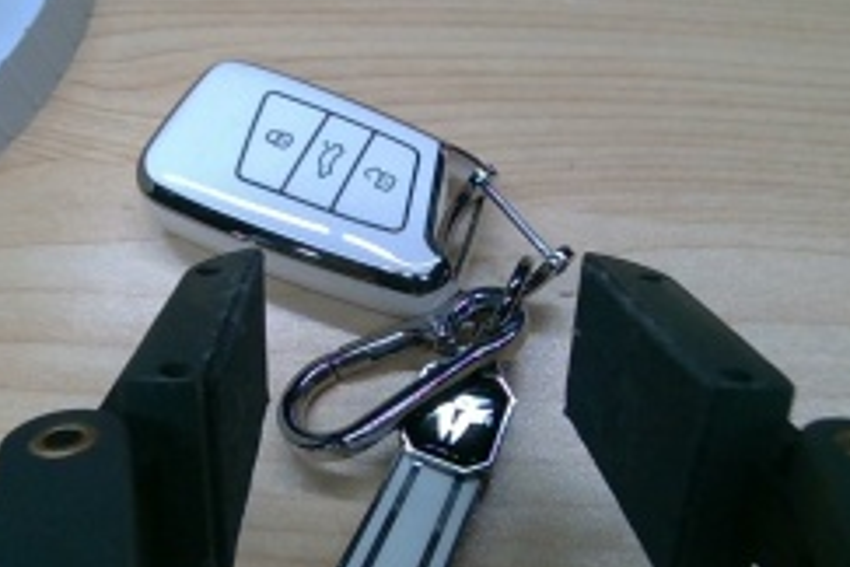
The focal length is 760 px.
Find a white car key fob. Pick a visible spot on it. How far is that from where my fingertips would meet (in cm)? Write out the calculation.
Where the fingertips would meet: at (419, 331), depth ≈ 11.2 cm
White car key fob: at (281, 169), depth ≈ 14.2 cm
Forward = object depth - fingertip depth = 14.2 - 11.2 = 3.0 cm
Right of the fingertips ≈ -2.3 cm
Down from the fingertips ≈ -2.8 cm
Total distance = √(forward² + right² + down²) = √(3.0² + (-2.3)² + (-2.8)²) = 4.7 cm
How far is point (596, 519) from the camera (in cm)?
12.5
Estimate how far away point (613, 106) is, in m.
0.164
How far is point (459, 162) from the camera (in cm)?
15.6
